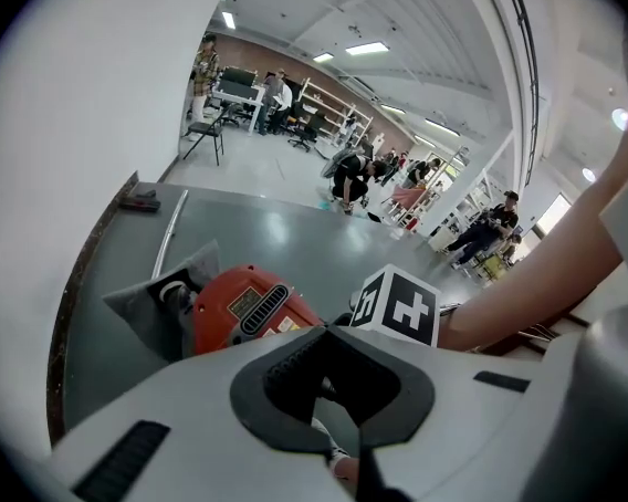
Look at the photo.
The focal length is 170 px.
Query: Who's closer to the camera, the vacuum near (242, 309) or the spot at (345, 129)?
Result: The vacuum near (242, 309).
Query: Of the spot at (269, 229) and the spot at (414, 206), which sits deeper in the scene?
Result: The spot at (414, 206).
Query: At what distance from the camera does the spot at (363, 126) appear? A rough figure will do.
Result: 5.1 metres.
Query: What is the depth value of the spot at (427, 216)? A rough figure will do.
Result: 2.5 metres.
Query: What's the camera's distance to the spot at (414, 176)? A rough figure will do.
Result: 3.3 metres.
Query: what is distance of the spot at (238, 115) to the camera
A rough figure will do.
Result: 3.6 metres.
